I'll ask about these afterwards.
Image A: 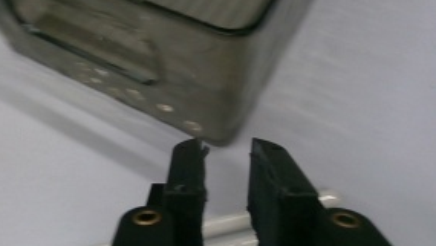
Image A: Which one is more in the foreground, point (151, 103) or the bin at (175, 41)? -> The bin at (175, 41)
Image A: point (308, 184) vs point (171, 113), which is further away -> Point (171, 113)
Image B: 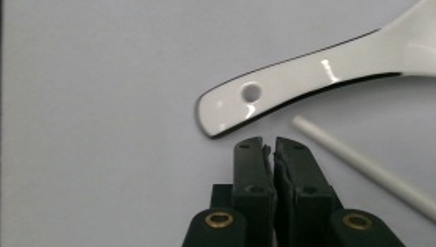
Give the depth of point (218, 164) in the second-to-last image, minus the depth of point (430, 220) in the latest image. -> 6.5 cm
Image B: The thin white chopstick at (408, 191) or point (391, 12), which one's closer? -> The thin white chopstick at (408, 191)
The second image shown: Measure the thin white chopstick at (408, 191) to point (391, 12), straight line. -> 7.1 cm
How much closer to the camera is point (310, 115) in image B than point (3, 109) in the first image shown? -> 5.7 cm
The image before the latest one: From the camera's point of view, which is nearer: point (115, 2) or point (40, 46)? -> Point (115, 2)
